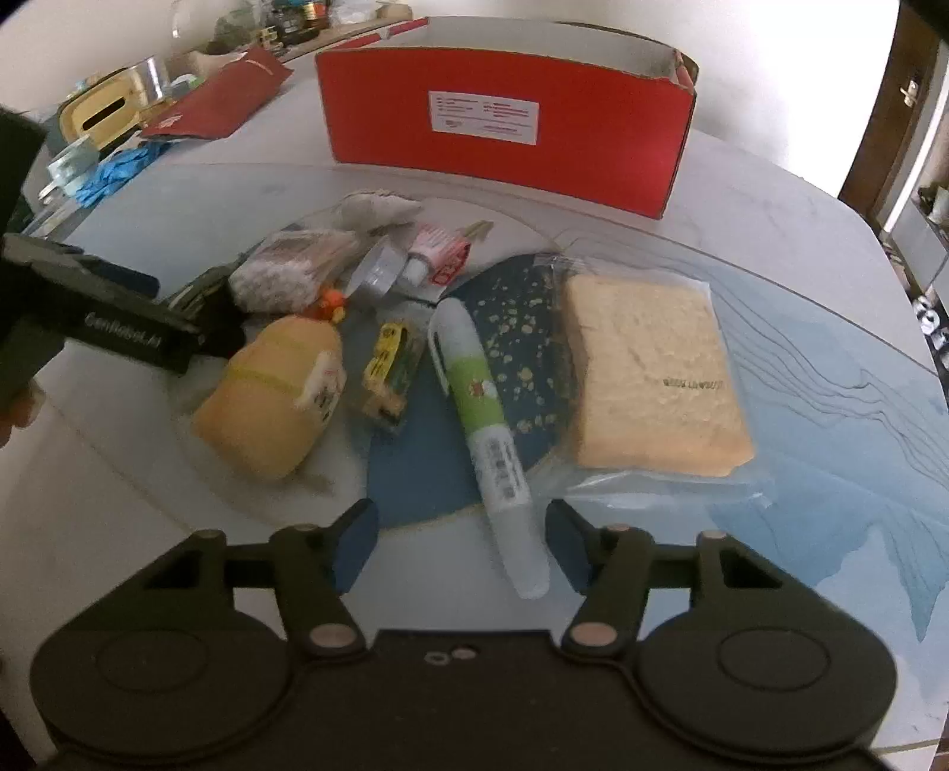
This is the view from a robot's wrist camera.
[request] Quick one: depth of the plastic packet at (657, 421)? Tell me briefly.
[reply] Somewhere near 16.4cm.
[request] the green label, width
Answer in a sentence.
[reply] It measures about 1.8cm.
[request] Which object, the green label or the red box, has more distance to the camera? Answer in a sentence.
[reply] It's the red box.
